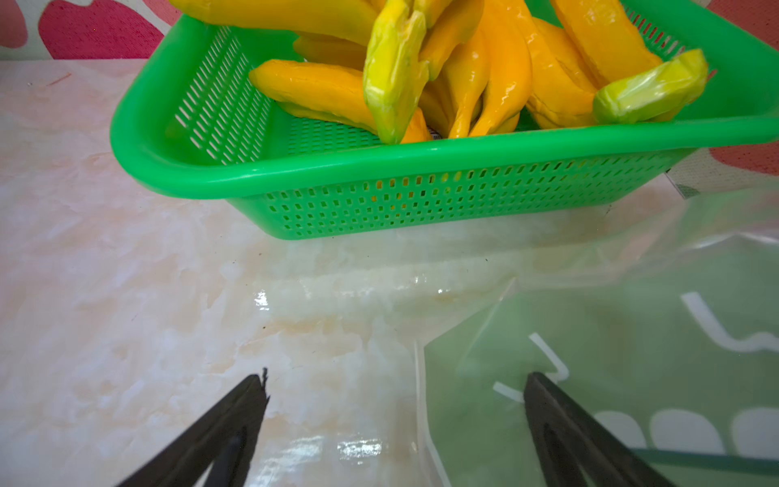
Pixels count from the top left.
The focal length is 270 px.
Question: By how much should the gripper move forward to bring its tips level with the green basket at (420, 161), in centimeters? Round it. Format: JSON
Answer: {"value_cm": 6}

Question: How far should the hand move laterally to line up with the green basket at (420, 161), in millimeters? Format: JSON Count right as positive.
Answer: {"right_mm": 13}

